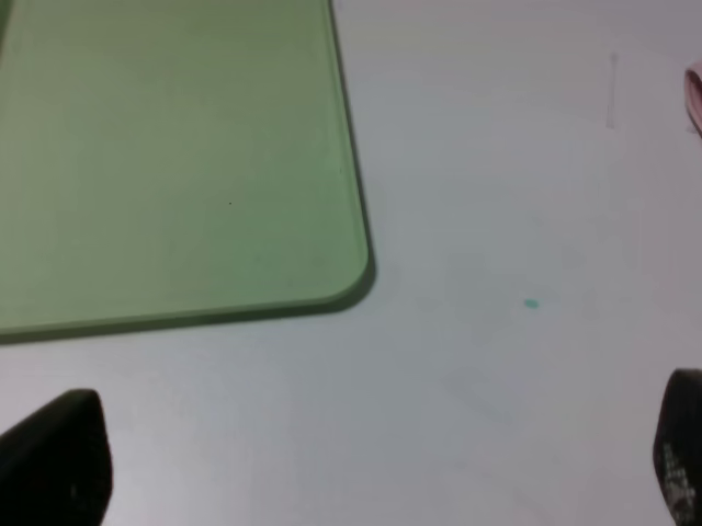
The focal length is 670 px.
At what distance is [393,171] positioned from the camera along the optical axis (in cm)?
46.5

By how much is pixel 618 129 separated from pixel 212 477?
36.4 centimetres

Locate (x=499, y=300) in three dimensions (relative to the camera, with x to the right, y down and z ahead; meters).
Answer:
(0.091, 0.025, 0.408)

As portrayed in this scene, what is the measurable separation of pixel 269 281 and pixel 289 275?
1.3cm

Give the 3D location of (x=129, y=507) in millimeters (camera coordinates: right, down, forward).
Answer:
(-111, 125, 339)

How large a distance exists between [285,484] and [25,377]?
161 millimetres

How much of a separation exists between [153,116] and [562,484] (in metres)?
0.36

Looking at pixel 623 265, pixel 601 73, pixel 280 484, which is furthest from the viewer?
pixel 601 73

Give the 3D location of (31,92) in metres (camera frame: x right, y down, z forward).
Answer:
(-0.237, -0.125, 0.501)

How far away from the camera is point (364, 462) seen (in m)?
0.35

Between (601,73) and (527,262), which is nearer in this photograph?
(527,262)

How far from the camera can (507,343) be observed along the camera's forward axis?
1.285 feet

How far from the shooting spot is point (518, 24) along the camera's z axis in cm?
55.5

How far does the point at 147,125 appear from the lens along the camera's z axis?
48.4cm

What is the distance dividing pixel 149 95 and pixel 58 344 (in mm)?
206

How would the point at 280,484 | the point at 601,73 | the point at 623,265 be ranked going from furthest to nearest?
the point at 601,73 > the point at 623,265 > the point at 280,484

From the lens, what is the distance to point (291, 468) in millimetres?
350

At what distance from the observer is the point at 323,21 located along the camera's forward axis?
552 millimetres

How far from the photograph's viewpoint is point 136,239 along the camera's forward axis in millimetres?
429

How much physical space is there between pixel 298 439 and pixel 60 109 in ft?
1.01

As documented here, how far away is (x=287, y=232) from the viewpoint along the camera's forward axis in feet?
1.42

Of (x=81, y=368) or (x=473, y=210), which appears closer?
(x=81, y=368)

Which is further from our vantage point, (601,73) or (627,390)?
(601,73)
